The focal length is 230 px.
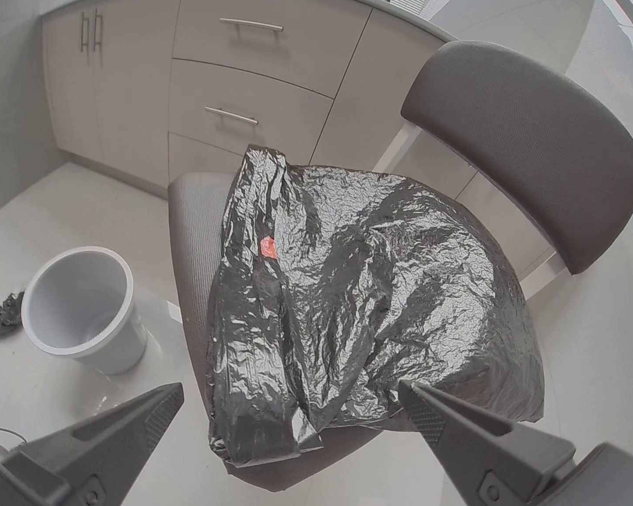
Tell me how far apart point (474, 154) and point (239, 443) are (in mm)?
432

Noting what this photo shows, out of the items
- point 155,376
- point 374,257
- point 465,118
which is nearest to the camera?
point 374,257

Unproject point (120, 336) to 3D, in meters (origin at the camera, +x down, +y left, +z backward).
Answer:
(0.146, 0.352, -0.301)

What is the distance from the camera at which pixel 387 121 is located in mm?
471

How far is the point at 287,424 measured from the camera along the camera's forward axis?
8.8 centimetres

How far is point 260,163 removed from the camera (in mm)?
283

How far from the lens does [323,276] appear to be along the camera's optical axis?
0.198 metres

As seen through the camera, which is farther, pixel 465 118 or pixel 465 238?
pixel 465 118

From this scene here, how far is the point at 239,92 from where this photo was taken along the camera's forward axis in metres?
0.477

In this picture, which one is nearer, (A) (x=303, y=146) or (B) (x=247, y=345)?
(B) (x=247, y=345)

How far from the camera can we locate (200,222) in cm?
21.8

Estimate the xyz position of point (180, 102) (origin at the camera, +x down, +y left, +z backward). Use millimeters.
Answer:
(-429, 362, -503)

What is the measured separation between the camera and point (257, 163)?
0.280 metres

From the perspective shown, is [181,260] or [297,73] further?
[297,73]

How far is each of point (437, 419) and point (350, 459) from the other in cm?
62.7

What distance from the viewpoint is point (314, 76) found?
436 mm

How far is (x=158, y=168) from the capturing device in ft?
2.152

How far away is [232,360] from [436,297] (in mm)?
155

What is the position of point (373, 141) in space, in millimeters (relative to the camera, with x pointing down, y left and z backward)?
(-260, -138, -507)

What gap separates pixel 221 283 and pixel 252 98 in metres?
0.530

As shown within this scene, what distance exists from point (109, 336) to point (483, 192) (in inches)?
32.85

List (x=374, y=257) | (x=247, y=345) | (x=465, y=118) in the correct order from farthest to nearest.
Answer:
(x=465, y=118), (x=374, y=257), (x=247, y=345)

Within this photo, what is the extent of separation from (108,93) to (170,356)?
86.5 centimetres
